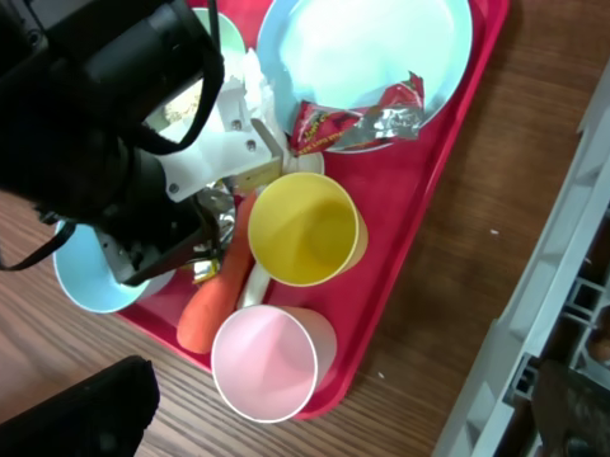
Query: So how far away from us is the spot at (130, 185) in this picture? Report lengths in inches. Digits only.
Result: 9.1
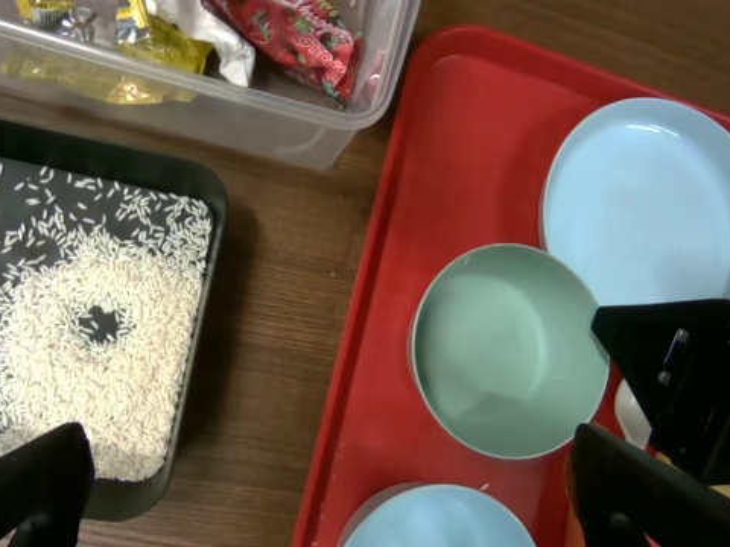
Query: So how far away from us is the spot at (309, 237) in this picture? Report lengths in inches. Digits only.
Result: 12.3
